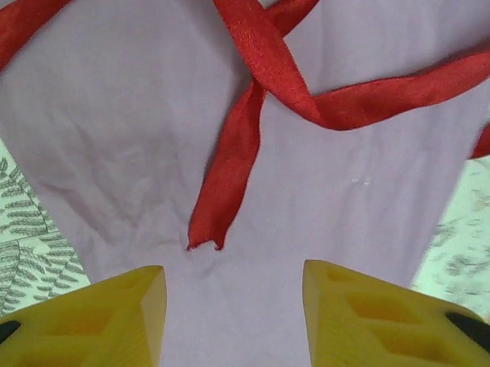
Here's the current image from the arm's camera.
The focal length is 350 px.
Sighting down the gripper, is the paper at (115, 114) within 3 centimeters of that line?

no

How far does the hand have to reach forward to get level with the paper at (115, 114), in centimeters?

6.6 centimeters

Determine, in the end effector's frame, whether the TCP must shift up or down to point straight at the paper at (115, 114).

up

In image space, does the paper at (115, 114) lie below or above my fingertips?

above

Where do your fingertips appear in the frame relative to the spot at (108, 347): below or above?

above

